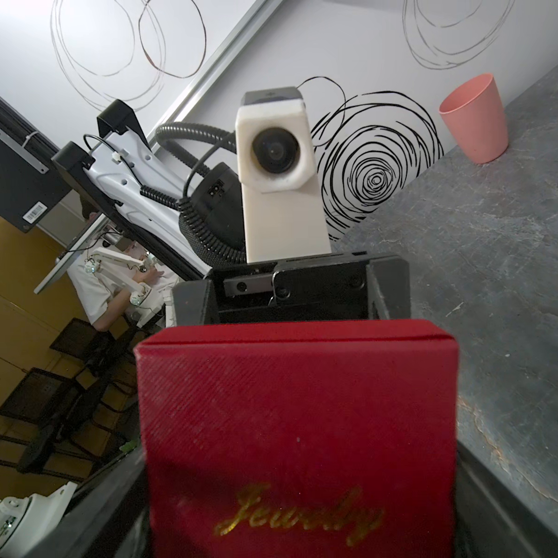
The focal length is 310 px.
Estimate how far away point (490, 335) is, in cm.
32.7
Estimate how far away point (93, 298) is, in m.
1.35
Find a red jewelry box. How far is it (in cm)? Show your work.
Pixel: (300, 421)
Edge pixels: (142, 440), (455, 438)
Span in pixels = √((455 - 142)² + (440 - 438)²) = 313 px
Actual span ≈ 7.8 cm
Depth = focal length · actual span / span in pixels = 310 · 7.8 / 313 = 7.7 cm
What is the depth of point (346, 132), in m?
0.65
